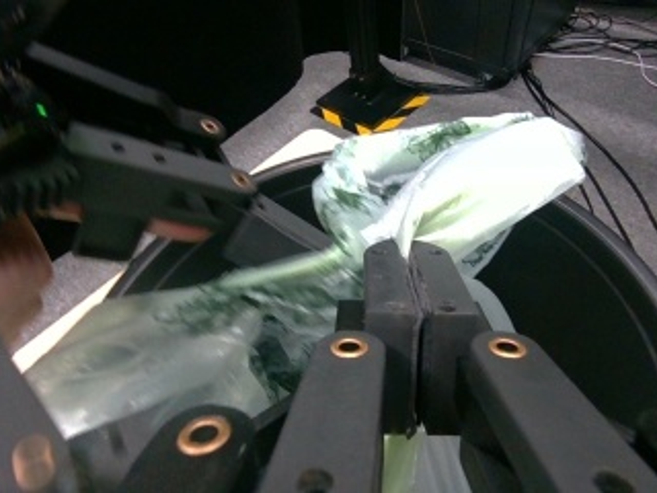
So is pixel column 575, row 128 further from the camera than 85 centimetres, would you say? yep
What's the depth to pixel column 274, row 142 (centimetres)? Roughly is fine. Looking through the camera, pixel column 274, row 142 is about 169 centimetres away.
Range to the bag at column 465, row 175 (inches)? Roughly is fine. From the viewpoint of this photo, the bag at column 465, row 175 is 5 inches away.
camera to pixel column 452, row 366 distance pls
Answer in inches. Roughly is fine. The camera is separated from pixel column 452, row 366 by 3 inches.
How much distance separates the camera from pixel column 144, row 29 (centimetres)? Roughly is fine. Pixel column 144, row 29 appears at a camera distance of 116 centimetres.
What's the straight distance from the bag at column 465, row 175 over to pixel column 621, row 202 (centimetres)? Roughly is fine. In the real scene, the bag at column 465, row 175 and pixel column 621, row 202 are separated by 144 centimetres, point to point.
